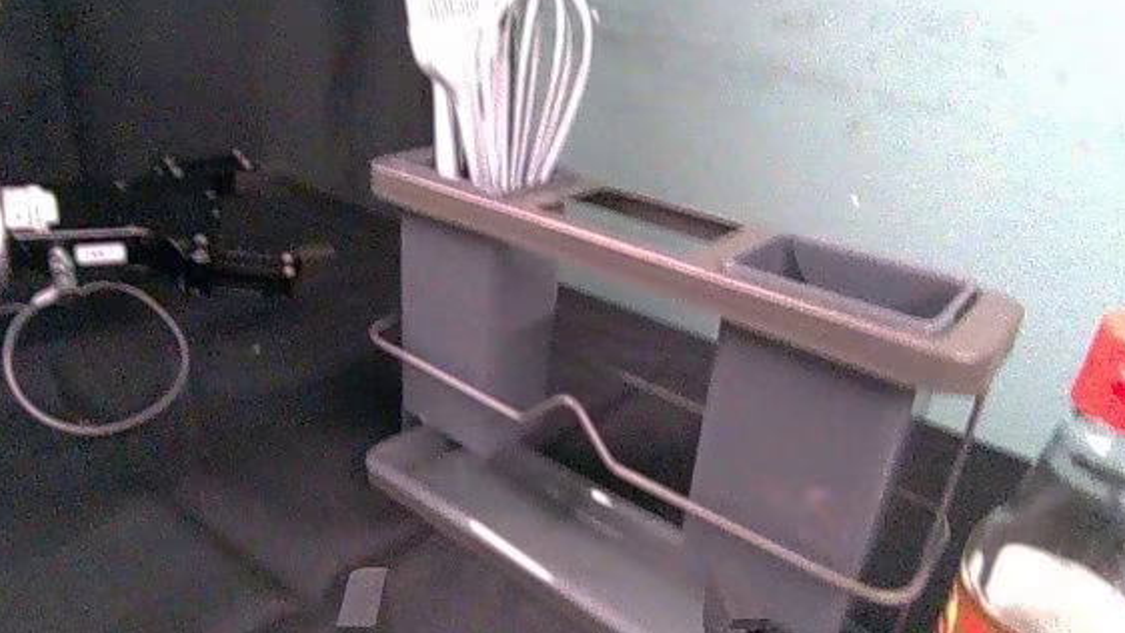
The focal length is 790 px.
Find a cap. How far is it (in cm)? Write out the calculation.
Pixel: (1105, 379)
Endpoints: (1103, 317), (1103, 419)
Span in pixels = 419 - 317 = 102 px
Actual span ≈ 2.5 cm
Distance from the camera = focal length · actual span / span in pixels = 790 · 2.5 / 102 = 19.4 cm
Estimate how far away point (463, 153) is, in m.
0.332
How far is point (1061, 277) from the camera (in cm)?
65.0
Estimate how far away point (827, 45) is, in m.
0.721
